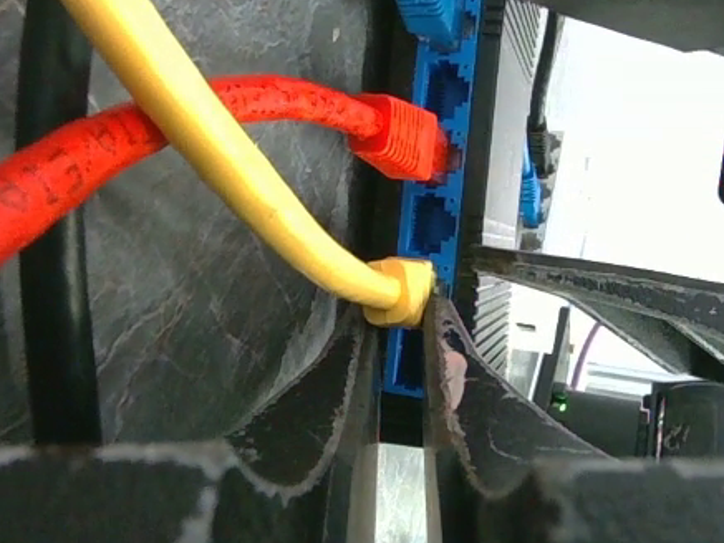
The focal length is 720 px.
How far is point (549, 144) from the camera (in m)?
0.337
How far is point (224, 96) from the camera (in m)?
0.086
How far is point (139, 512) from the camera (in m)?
0.033
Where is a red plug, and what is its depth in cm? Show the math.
Location: (405, 149)
Endpoints: (396, 179), (406, 102)
Size in pixels = sqrt((406 - 396)^2 + (179 - 102)^2) = 78 px
Actual size ≈ 1.5 cm
Distance from the camera = focal length * actual size / size in pixels = 720 * 1.5 / 78 = 13.8 cm
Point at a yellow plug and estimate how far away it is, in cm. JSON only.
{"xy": [410, 270], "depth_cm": 12.9}
